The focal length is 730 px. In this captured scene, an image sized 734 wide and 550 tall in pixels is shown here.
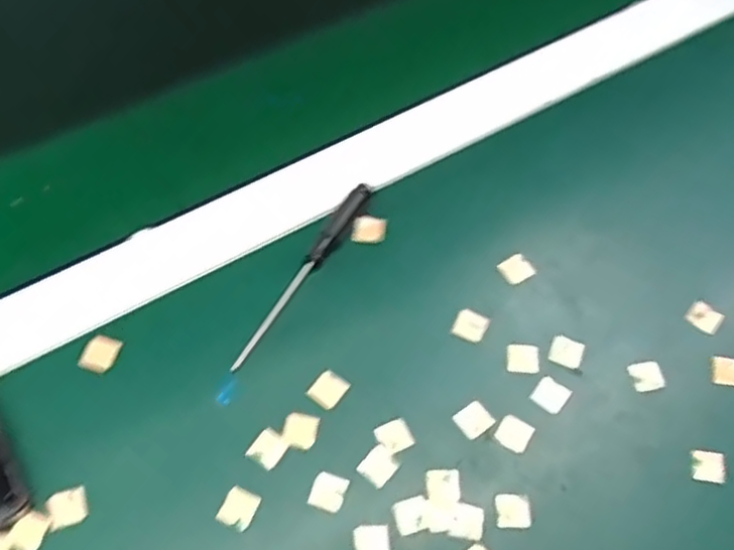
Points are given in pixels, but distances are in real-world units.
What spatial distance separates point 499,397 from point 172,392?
0.175 m

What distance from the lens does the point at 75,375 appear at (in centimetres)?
38.1

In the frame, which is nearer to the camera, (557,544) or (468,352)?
(557,544)

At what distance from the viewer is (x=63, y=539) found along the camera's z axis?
1.136 feet

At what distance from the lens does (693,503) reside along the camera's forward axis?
0.374 m

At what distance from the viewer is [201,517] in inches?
13.94

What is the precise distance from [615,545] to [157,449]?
23.5 cm

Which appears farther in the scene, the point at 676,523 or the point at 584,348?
the point at 584,348

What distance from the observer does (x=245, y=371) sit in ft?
1.275

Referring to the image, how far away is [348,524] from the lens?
0.358 metres

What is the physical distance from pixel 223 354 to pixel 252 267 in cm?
5.3

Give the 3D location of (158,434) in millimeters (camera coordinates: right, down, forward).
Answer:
(-108, 83, 373)

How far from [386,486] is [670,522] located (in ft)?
0.473

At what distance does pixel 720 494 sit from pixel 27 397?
14.20 inches

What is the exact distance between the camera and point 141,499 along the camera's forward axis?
0.357 metres

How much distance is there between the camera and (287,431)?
0.375m

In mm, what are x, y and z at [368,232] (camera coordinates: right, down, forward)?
(1, -25, 431)

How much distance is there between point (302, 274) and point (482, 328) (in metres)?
0.106

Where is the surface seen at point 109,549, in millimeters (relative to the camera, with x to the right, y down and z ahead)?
(-124, 132, 346)

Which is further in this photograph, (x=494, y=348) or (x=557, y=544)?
(x=494, y=348)

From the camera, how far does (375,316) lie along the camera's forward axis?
40.7 cm
